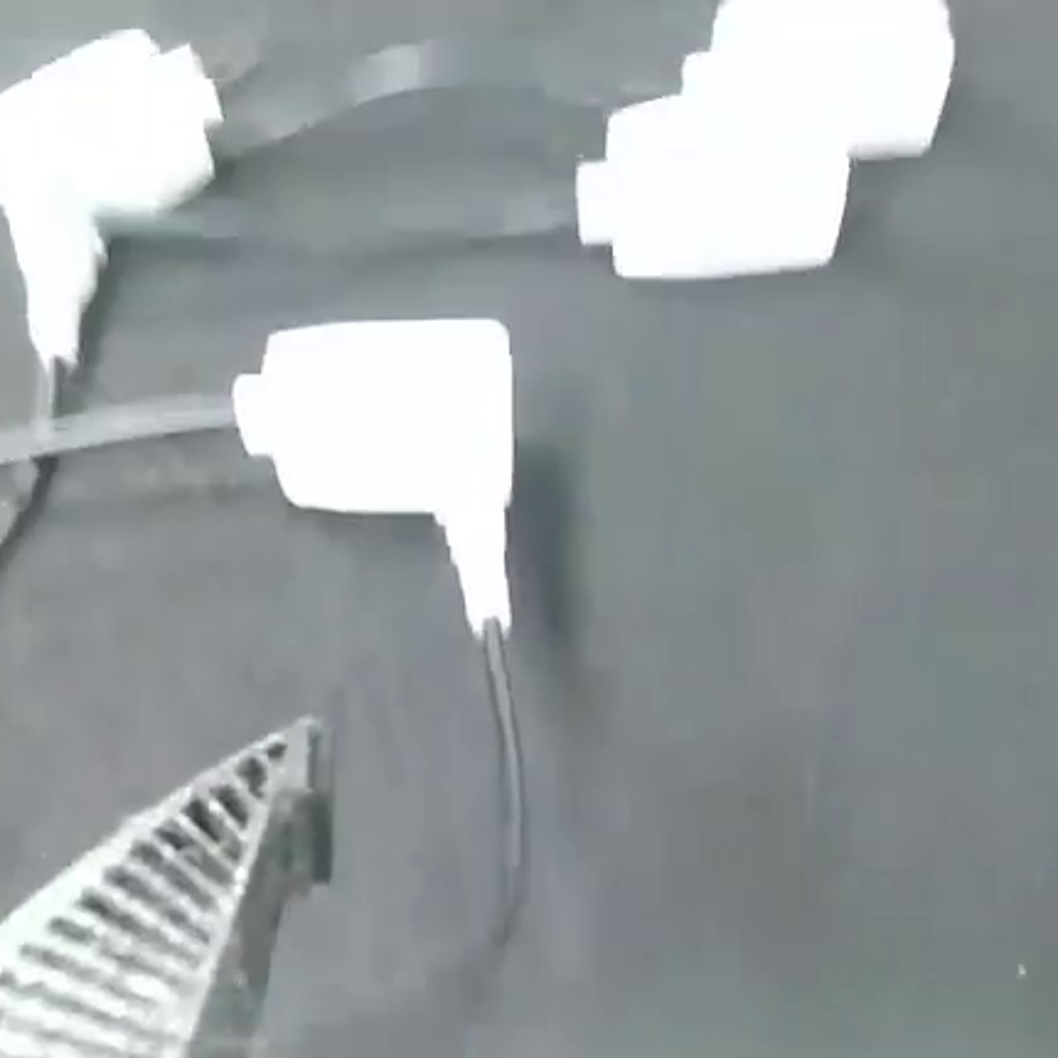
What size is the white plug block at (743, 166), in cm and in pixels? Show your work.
Physical size ≈ 5.5 cm
Endpoints: (579, 166), (847, 166)
Size in pixels = 847 - 579 = 268 px
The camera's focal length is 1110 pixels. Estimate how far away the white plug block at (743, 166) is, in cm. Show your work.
Depth = focal length × physical size / size in pixels = 1110 × 5.5 / 268 = 22.8 cm
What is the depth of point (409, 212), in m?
0.26
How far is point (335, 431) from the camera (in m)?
0.21
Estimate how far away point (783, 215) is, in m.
0.23
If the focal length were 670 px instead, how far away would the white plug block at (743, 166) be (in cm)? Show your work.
Depth = focal length × physical size / size in pixels = 670 × 5.5 / 268 = 13.8 cm
